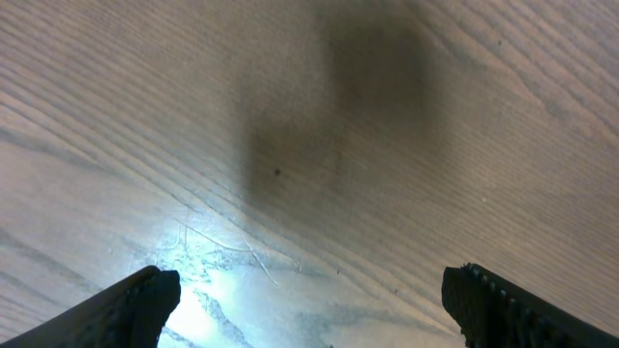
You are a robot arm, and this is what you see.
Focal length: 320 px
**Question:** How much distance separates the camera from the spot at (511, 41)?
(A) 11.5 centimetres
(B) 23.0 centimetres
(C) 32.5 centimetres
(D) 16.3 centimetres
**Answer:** (B) 23.0 centimetres

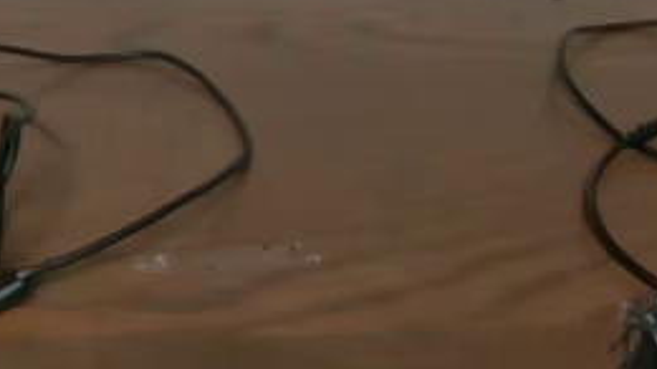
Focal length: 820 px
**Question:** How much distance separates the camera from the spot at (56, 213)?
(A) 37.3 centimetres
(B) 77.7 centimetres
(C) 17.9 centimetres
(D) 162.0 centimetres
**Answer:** (A) 37.3 centimetres

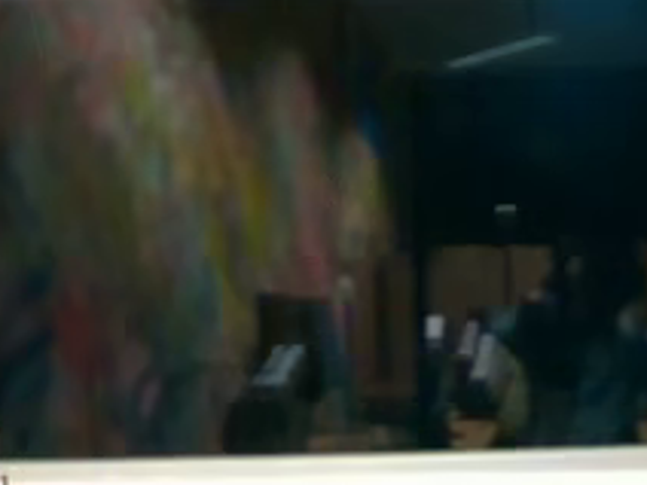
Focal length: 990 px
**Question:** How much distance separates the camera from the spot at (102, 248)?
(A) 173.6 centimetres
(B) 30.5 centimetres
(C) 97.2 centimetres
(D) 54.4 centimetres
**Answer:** (C) 97.2 centimetres

